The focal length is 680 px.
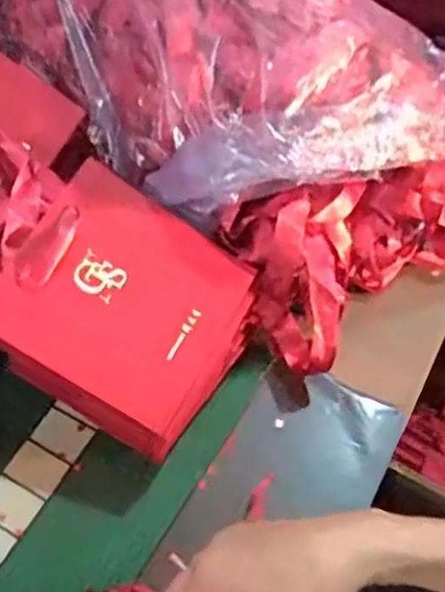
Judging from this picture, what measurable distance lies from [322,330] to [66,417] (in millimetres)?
197

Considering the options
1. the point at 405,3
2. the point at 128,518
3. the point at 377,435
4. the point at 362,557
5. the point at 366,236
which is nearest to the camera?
the point at 362,557

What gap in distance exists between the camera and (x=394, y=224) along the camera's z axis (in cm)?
55.4

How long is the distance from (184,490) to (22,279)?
18.0 cm

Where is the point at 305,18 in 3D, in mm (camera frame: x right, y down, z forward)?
(57, -187, 503)

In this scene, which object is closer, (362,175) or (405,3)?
(362,175)

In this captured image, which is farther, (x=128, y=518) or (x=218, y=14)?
(x=218, y=14)

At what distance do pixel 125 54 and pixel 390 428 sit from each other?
338 mm

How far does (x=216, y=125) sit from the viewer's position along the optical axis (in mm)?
467

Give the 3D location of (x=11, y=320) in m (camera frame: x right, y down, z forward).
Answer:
(-0.130, 0.016, 0.419)

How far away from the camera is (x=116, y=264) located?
459 mm

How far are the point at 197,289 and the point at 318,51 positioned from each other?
0.18 m

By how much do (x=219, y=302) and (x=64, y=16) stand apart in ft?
0.84

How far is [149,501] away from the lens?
0.46 m

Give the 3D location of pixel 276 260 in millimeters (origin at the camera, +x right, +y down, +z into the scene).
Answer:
(38, -23, 485)

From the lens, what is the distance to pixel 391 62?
0.51 metres

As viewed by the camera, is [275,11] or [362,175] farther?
[275,11]

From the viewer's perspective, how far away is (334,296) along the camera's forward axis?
48.5cm

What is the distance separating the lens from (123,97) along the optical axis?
0.53 m

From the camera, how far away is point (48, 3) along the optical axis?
1.819 ft

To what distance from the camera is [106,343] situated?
1.434 feet

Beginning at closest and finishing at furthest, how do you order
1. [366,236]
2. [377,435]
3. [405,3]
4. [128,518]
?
[128,518] → [377,435] → [366,236] → [405,3]

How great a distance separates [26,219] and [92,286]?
0.210ft
